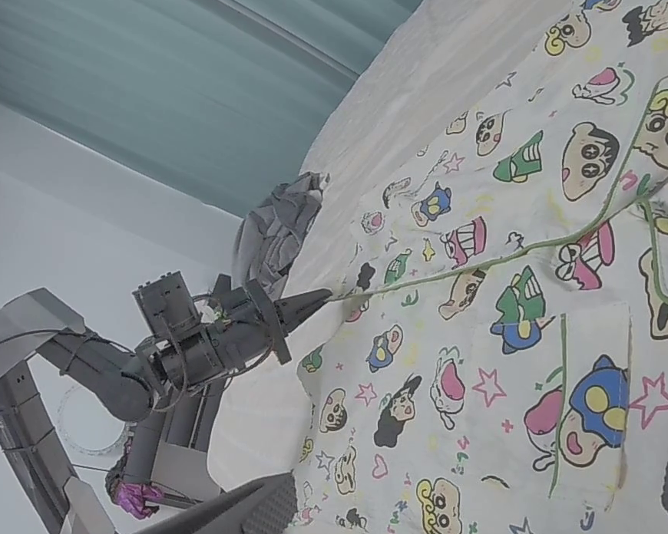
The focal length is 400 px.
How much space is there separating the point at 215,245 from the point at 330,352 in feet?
8.691

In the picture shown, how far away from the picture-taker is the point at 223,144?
2395 mm

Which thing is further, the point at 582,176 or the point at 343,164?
the point at 343,164

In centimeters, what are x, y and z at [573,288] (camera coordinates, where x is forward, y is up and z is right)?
(18.5, -1.1, 12.6)

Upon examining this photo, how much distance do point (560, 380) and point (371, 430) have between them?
19.3cm

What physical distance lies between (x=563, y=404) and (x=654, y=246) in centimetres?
8.8

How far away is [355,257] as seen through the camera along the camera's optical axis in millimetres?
556

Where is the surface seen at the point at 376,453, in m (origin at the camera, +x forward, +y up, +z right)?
(0.306, -0.150, 0.028)

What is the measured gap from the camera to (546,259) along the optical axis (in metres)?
0.214

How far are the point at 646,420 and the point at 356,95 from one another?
53.34 inches

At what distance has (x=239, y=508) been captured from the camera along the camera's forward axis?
0.078 metres

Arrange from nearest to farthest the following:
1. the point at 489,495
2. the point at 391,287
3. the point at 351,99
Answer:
the point at 489,495 → the point at 391,287 → the point at 351,99

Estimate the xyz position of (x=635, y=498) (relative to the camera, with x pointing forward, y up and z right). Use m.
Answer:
(0.107, -0.091, 0.108)

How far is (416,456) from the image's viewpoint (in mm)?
258

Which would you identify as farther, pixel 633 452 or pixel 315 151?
pixel 315 151

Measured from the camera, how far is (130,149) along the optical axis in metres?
2.641

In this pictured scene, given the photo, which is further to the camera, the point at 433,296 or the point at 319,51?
the point at 319,51

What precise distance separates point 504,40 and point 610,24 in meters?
0.216

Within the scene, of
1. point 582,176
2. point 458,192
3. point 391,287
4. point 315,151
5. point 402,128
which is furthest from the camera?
point 315,151

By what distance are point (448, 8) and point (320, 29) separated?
103.3 centimetres

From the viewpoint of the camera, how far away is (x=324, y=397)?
1.402 ft

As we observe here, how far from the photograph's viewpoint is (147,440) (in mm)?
2480

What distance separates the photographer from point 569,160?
22.4 cm
